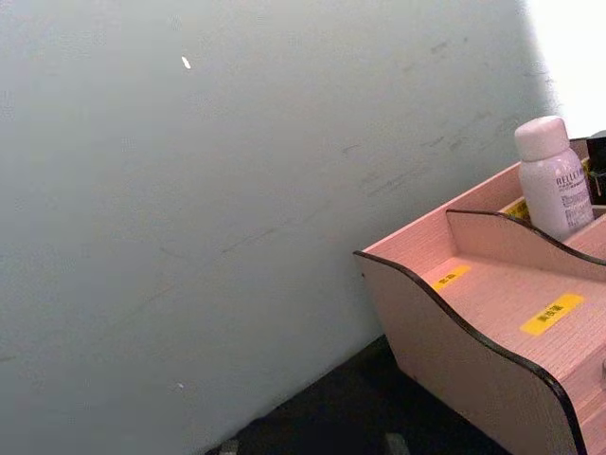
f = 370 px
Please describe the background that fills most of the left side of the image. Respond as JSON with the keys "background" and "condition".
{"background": "plain pale grey-blue wall", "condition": "marked with scuffs and scratches"}
The facial cleanser at pixel (551, 174) is how far from the spot at pixel (44, 206), in m?
0.511
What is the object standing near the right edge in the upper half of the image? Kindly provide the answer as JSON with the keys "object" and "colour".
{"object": "capped bottle with printed text", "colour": "white"}
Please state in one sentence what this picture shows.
The picture shows a tilted view of a light pinkish wooden organiser with dark curved edges and yellow labels, holding a white bottle and standing beside a scuffed, pale grey-blue wall.
